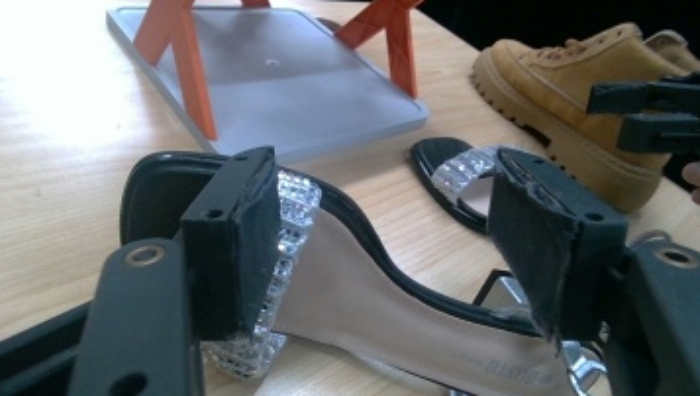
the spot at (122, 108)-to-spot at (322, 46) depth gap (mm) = 168
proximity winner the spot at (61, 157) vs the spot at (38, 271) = spot at (38, 271)
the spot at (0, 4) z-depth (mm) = 377
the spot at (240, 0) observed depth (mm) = 514
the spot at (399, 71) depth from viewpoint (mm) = 461
